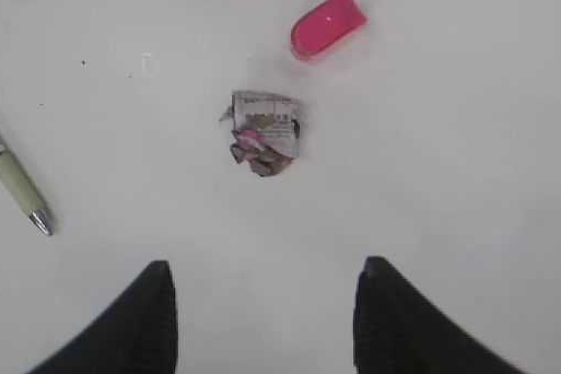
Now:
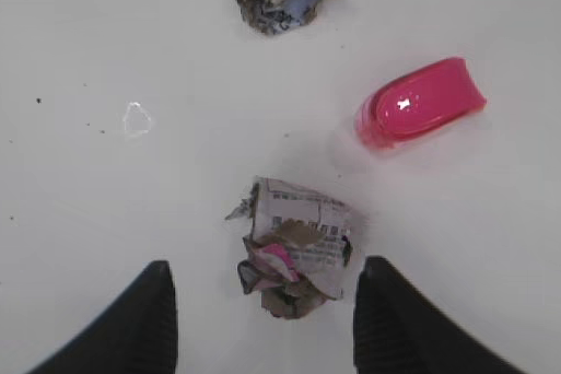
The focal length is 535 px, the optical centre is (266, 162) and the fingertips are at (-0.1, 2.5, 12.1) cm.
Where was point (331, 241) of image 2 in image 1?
[284, 123]
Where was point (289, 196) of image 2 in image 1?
[254, 100]
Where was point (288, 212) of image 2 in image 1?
[254, 110]
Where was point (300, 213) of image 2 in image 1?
[262, 110]
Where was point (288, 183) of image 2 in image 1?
[253, 91]
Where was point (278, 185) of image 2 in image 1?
[247, 93]
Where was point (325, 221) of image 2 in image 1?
[278, 112]
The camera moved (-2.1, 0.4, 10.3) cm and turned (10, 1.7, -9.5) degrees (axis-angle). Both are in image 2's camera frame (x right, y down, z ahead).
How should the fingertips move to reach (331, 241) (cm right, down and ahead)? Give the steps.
Match in image 1: (284, 123)
Lens distortion: small
With the camera's turn undone = (284, 123) rotated by (-10, -1.7, 9.5) degrees = (267, 218)
Disparity in x = 267 - 331 = -64 px
Pixels from centre = 267 - 266 = 1 px
Depth = (focal length * move right - pixels from centre * move ahead) / disparity = (535 * (-2.1) - 1 * 10.3) / (-64) = (-1123.5 - 10.3) / (-64) = -1133.8 / (-64) = 17.7 cm
Right of the camera = (x - centre x) * depth / focal length = (331 - 266) * 17.7 / 535 = 2.2 cm
Down from the camera = (y - centre y) * depth / focal length = (241 - 162) * 17.7 / 535 = 2.6 cm
Offset = (right, down, depth) - fingertips = (2.2, 2.6, 17.7) - (-0.1, 2.5, 12.1) = (2.3, 0.1, 5.6) cm
Would closing now pinch that exact spot? no
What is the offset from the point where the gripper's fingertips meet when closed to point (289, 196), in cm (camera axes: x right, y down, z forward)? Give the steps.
Match in image 1: (254, 100)
Lens distortion: small
With the camera's turn undone = (254, 100) rotated by (-10, -1.7, 9.5) degrees = (241, 191)
Disparity in x = 241 - 289 = -48 px
Pixels from centre = 241 - 266 = -25 px
Depth = (focal length * move right - pixels from centre * move ahead) / disparity = (535 * (-2.1) - (-25) * 10.3) / (-48) = (-1123.5 - (-257.5)) / (-48) = -866 / (-48) = 18.0 cm
Right of the camera = (x - centre x) * depth / focal length = (289 - 266) * 18.0 / 535 = 0.8 cm
Down from the camera = (y - centre y) * depth / focal length = (196 - 162) * 18.0 / 535 = 1.1 cm
Offset = (right, down, depth) - fingertips = (0.8, 1.1, 18.0) - (-0.1, 2.5, 12.1) = (0.9, -1.4, 5.9) cm
Would closing now pinch that exact spot? no
